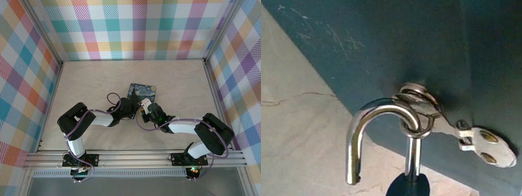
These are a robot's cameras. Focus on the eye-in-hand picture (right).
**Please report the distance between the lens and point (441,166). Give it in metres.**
0.142 m

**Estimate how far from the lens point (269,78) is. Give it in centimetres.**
10.0 cm

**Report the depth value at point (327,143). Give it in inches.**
5.4 in

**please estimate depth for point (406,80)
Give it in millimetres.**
81 mm

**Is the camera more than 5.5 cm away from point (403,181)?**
yes

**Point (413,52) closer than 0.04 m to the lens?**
no

